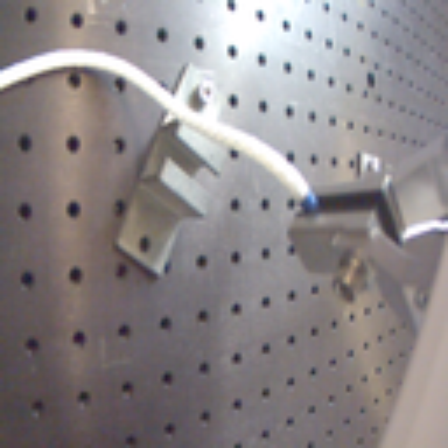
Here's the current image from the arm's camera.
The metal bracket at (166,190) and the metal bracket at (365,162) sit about 20 centimetres from each other.
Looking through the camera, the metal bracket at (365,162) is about 30 centimetres away.
